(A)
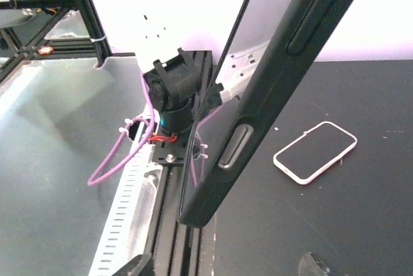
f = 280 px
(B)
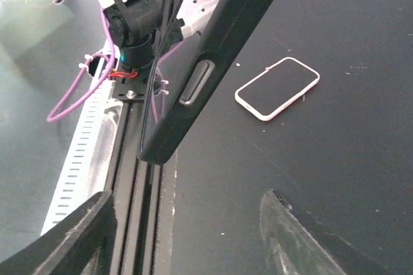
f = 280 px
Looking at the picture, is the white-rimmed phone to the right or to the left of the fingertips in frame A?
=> Right.
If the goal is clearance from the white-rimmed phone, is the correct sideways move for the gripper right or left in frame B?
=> Left.
